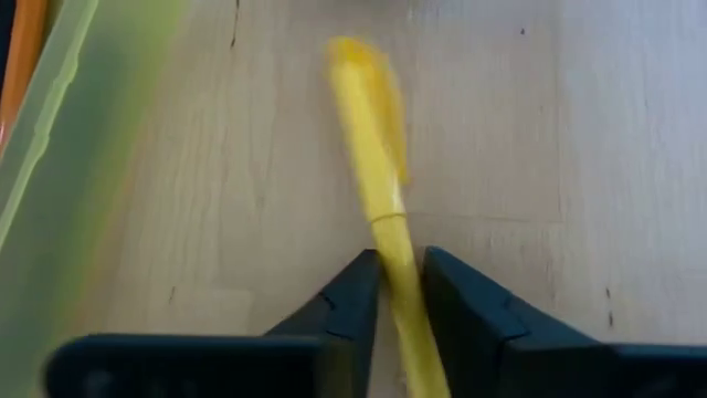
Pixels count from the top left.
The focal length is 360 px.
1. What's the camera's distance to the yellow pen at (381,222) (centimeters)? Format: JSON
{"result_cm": 9.7}
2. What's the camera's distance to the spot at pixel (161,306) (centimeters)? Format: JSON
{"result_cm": 10.6}
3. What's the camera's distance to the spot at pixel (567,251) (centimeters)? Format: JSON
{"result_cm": 10.2}
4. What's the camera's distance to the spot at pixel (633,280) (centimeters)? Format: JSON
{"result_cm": 9.9}
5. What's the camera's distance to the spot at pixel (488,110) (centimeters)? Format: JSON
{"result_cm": 11.0}
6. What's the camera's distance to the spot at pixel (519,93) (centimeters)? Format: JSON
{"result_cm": 11.0}
